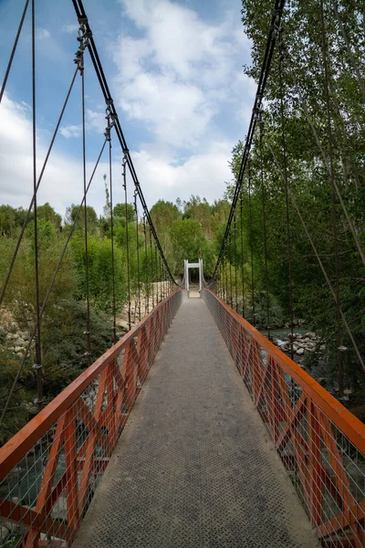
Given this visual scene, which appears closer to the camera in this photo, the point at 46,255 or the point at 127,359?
the point at 127,359

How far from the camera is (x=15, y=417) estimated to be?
5211 millimetres

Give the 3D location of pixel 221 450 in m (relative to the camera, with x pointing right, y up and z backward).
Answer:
(0.21, -0.94, -2.01)

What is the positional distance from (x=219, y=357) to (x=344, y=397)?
2.46m

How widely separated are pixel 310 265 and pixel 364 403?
214 centimetres

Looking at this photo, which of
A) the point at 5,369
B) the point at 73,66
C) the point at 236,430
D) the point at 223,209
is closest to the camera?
the point at 236,430

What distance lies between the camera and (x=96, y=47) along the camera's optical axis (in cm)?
312

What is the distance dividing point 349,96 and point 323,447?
16.6 ft

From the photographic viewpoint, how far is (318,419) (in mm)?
1396

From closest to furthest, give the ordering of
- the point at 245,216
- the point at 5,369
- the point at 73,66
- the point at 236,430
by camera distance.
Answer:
the point at 236,430 < the point at 73,66 < the point at 5,369 < the point at 245,216

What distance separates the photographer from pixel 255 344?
2.75 metres

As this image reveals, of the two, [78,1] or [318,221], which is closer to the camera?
[78,1]

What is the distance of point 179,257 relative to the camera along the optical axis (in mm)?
38594

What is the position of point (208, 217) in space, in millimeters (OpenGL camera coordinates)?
(3328, 7181, -48344)

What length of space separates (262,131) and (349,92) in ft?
6.42

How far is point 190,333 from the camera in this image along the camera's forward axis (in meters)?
6.39

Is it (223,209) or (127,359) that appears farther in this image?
(223,209)

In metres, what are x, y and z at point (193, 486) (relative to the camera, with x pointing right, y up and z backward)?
(0.05, -0.94, -1.67)

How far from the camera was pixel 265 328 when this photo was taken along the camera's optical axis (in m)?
12.6

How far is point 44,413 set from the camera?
4.11 ft

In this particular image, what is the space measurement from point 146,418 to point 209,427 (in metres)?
0.45

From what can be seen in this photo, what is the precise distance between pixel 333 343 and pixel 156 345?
7.32ft

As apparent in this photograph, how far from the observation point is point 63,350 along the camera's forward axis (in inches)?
311
